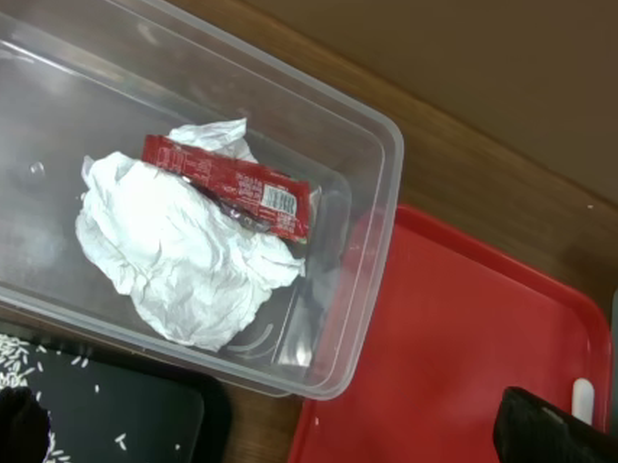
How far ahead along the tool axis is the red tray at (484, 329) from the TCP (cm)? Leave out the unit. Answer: 27.5
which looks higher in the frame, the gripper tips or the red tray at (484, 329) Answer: The red tray at (484, 329).
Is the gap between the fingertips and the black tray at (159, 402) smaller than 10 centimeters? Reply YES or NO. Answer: NO.
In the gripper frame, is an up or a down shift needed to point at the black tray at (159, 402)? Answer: down
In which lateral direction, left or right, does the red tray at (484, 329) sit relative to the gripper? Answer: right
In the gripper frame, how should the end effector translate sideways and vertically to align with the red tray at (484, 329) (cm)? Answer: right by 19.1 and down by 18.0
